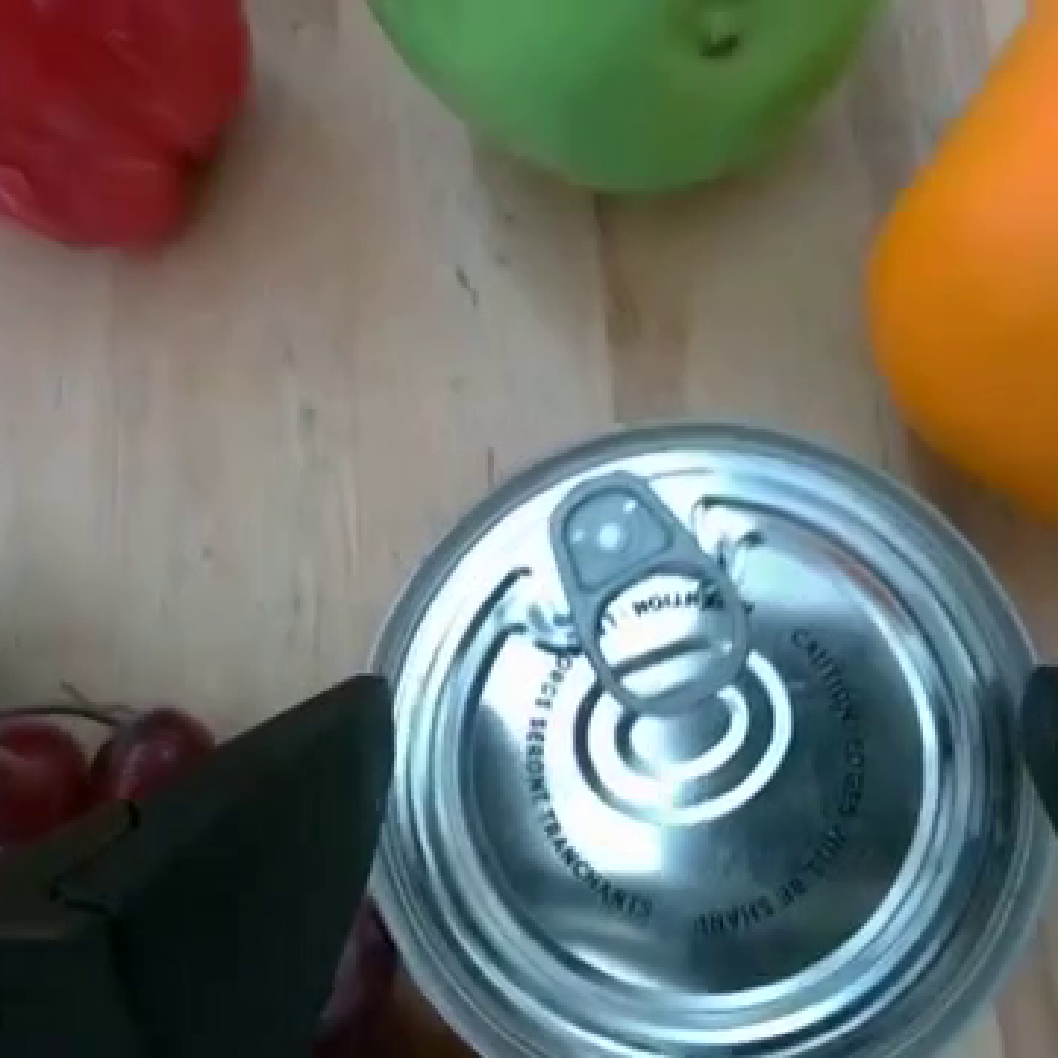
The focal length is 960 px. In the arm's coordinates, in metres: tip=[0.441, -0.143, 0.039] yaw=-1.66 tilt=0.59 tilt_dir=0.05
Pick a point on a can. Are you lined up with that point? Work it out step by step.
Can: at (715, 847)
Spot straight below the gripper: (710, 705)
Error right in the image: about -0.001 m
Error up in the image: about -0.016 m
Image right, in the arm's axes = (cos(yaw), sin(yaw)) = (cos(-1.66), sin(-1.66)) = (-0.089, -0.996)
Image up, in the arm's axes = (-sin(yaw), cos(yaw)) = (0.996, -0.089)
Move = error right * image right + error up * image up = -0.001 * (-0.089, -0.996) + (-0.016) * (0.996, -0.089) = (-0.016, 0.002) m
Target = tip + move = (0.441, -0.143) + (-0.016, 0.002) = (0.425, -0.141) m
Distance to move = sqrt((-0.016)^2 + 0.002^2) = 0.016 m
Lined up (within 0.02 m)? 0.016 < 0.02, so yes
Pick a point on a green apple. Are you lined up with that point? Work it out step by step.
Green apple: at (645, 92)
Spot straight below the gripper: (710, 705)
Error right in the image: about -0.006 m
Error up in the image: about 0.077 m
Image right, in the arm's axes = (cos(yaw), sin(yaw)) = (cos(-1.66), sin(-1.66)) = (-0.089, -0.996)
Image up, in the arm's axes = (-sin(yaw), cos(yaw)) = (0.996, -0.089)
Move = error right * image right + error up * image up = -0.006 * (-0.089, -0.996) + 0.077 * (0.996, -0.089) = (0.077, -0.001) m
Target = tip + move = (0.441, -0.143) + (0.077, -0.001) = (0.518, -0.144) m
Distance to move = sqrt(0.077^2 + (-0.001)^2) = 0.077 m
Lined up (within 0.02 m)? 0.077 >= 0.02, so no
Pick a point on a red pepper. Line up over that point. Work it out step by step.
Red pepper: at (30, 116)
Spot straight below the gripper: (710, 705)
Error right in the image: about -0.091 m
Error up in the image: about 0.080 m
Image right, in the arm's axes = (cos(yaw), sin(yaw)) = (cos(-1.66), sin(-1.66)) = (-0.089, -0.996)
Image up, in the arm's axes = (-sin(yaw), cos(yaw)) = (0.996, -0.089)
Move = error right * image right + error up * image up = -0.091 * (-0.089, -0.996) + 0.080 * (0.996, -0.089) = (0.088, 0.084) m
Target = tip + move = (0.441, -0.143) + (0.088, 0.084) = (0.529, -0.059) m
Distance to move = sqrt(0.088^2 + 0.084^2) = 0.122 m
Lined up to begin with (within 0.02 m)? 0.122 >= 0.02, so no
